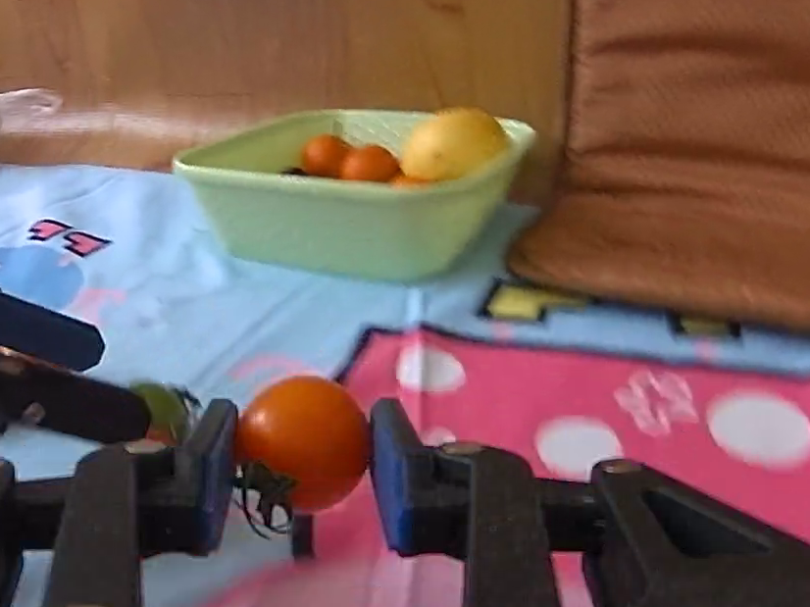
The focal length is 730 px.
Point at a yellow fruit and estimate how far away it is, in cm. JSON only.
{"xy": [451, 143], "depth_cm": 39.8}
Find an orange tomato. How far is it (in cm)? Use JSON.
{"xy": [304, 427], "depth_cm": 13.1}
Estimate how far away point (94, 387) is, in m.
0.197
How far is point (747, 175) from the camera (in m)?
0.371
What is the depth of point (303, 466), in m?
0.130
